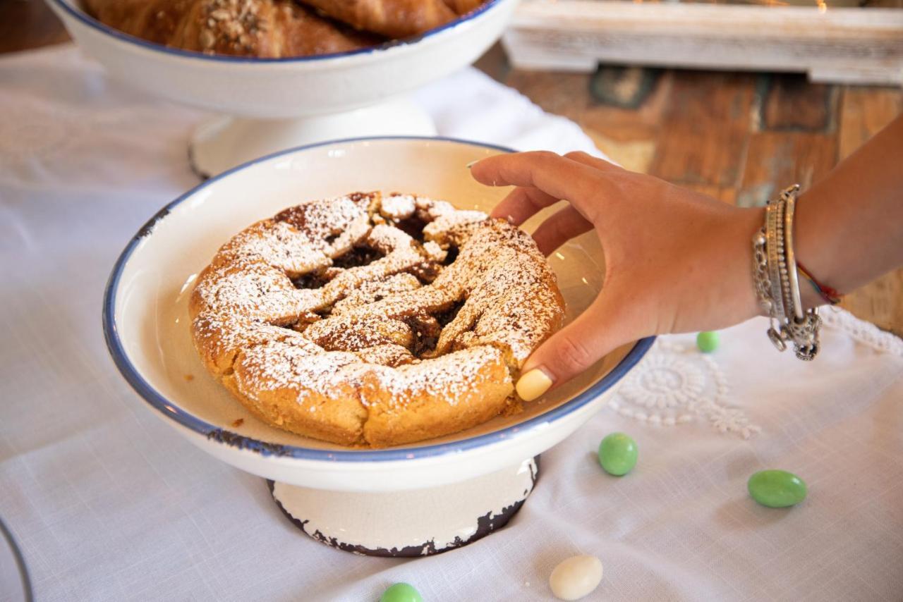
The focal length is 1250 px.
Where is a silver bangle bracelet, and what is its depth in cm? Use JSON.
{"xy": [783, 280], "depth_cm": 48.5}
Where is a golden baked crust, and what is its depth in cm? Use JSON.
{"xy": [374, 317], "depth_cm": 54.2}
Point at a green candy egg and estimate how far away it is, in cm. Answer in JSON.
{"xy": [777, 488], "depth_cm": 54.8}
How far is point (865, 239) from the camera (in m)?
0.47
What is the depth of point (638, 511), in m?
0.56
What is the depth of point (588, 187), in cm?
53.7
